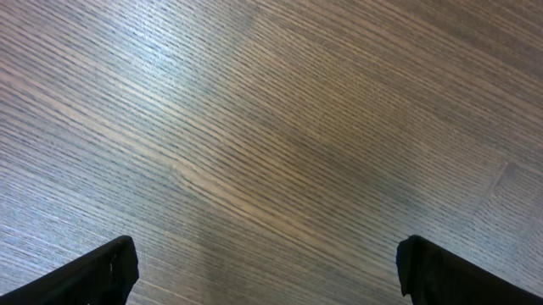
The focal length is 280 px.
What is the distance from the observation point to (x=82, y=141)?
0.142m

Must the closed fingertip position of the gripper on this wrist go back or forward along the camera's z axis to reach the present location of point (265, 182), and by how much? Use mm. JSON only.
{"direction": "forward", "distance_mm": 55}

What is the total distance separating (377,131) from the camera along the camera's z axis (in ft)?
0.496

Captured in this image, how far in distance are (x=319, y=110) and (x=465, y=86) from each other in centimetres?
8.3

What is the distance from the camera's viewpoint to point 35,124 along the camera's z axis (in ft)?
0.458

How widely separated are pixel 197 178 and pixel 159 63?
0.206ft

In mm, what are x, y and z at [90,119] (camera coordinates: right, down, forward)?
(-94, -17, 141)

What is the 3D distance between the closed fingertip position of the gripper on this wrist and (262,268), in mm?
67

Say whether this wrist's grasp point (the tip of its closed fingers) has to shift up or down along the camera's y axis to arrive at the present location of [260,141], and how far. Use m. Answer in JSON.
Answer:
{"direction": "up", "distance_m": 0.040}

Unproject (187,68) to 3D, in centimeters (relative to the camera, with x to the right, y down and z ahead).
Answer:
(-4.4, -4.4, 14.2)

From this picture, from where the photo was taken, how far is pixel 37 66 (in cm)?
13.7

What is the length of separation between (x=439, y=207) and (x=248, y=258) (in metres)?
0.113

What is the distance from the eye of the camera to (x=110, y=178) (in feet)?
0.474

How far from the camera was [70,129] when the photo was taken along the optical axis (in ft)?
0.463

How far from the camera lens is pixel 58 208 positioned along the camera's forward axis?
0.144m

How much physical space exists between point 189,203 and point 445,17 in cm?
17.1

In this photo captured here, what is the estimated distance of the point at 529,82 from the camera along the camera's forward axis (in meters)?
0.154

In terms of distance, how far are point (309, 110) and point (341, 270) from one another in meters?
0.093

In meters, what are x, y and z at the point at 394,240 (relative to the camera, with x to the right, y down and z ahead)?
(0.070, 0.050, 0.157)

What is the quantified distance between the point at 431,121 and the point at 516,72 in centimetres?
5.6

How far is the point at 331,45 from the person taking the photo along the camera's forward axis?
0.145 metres

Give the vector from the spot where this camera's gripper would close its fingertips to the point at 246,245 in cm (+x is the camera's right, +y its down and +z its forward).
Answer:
(-1.3, 1.7, 5.7)
